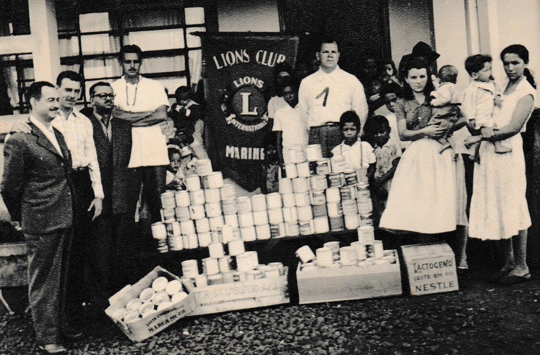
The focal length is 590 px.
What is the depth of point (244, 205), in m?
5.941
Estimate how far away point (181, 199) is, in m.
5.965
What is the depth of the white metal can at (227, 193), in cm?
602.5
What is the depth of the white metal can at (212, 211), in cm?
597.3
